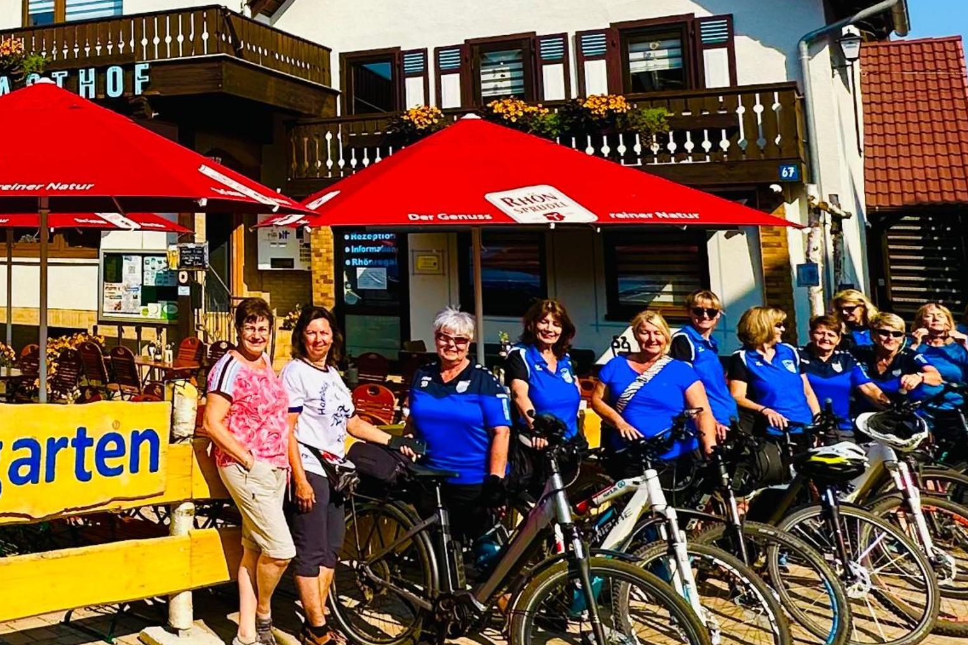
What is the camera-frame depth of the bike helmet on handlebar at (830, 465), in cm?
488.3
